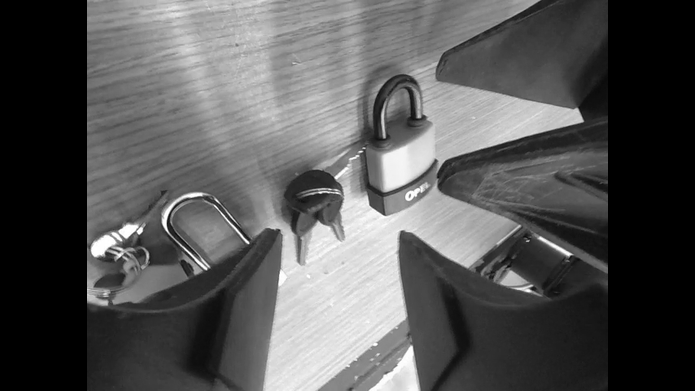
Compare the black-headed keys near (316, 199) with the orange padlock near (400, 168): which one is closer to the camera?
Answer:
black-headed keys
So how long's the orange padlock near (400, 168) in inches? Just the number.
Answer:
2.9
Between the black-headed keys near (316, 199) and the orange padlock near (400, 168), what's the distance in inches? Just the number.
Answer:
2.1
